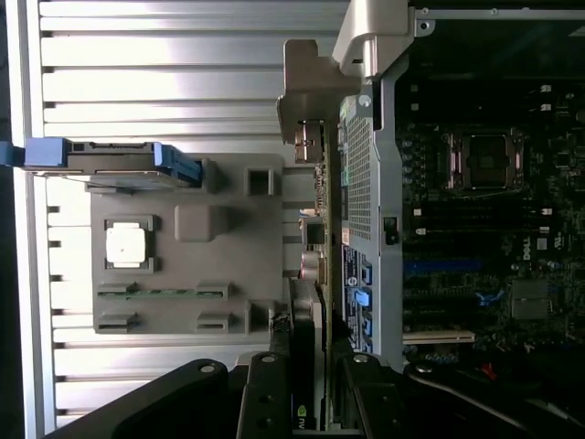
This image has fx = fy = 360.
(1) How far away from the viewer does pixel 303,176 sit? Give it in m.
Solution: 0.420
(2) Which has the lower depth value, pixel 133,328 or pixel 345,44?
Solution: pixel 345,44
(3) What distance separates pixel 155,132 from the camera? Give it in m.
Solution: 0.415
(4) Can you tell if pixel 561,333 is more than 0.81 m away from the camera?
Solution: No
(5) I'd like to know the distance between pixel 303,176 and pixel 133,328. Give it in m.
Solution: 0.262
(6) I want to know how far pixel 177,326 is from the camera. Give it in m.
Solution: 0.415
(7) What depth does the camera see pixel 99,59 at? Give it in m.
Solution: 0.411
